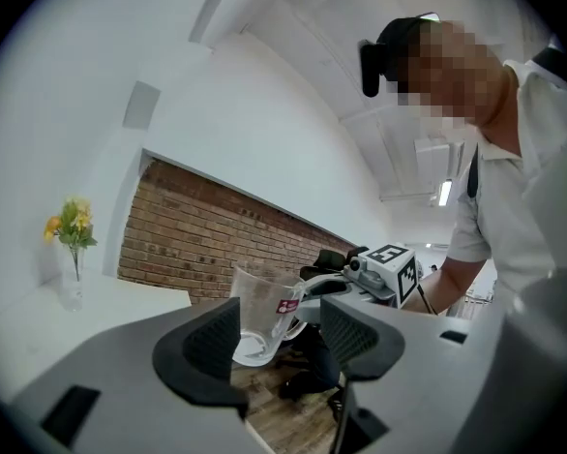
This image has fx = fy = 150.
Query: Please tell me whether pixel (x=335, y=119) or pixel (x=250, y=292) is farther from the camera. Reply in plain English.
Result: For pixel (x=335, y=119) versus pixel (x=250, y=292), the deeper object is pixel (x=335, y=119).
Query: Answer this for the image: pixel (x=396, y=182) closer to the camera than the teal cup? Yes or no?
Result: There isn't a teal cup in this view.
Query: Does pixel (x=172, y=239) appear deeper in the image than pixel (x=255, y=208)? Yes or no?
Result: no
Query: Point to the cup.
Result: (x=264, y=307)
